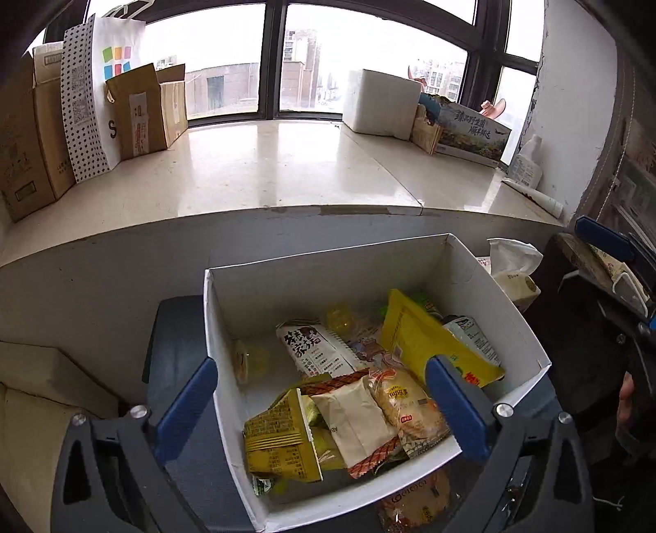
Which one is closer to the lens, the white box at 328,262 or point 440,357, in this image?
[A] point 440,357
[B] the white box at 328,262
[A]
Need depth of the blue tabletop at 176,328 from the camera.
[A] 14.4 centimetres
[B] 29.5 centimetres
[B]
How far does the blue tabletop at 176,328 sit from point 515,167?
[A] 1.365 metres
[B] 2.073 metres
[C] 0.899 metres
[C]
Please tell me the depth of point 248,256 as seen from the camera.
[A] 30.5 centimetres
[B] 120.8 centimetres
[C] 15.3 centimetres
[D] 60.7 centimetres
[A]
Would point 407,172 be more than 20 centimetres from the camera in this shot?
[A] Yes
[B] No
[A]
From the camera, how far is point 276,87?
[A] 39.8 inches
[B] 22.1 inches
[B]
